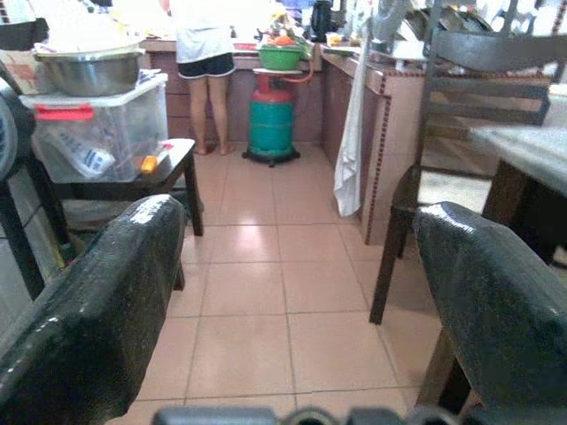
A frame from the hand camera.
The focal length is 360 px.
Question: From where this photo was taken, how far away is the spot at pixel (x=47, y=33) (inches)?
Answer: The camera is 46.5 in from the spot at pixel (x=47, y=33).

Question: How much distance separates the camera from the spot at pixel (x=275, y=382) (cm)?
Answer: The depth is 96.8 cm.

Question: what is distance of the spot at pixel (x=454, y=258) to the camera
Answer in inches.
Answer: I'd estimate 3.2 in.

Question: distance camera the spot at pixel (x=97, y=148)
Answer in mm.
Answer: Roughly 981 mm from the viewpoint.

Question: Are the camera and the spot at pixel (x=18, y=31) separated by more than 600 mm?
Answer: Yes

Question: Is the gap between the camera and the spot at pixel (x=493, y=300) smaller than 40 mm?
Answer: No

